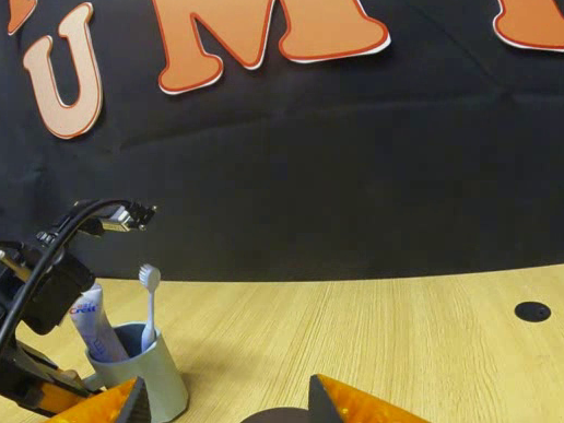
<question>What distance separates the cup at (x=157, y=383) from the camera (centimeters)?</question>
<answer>about 28.6 cm</answer>
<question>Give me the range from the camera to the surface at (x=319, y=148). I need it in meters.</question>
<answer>about 0.499 m</answer>
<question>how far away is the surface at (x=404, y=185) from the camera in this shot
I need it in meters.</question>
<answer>about 0.485 m</answer>
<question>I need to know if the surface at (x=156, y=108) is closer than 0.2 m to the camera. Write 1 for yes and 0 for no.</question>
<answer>0</answer>
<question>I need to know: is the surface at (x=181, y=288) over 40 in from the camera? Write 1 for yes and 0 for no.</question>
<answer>0</answer>
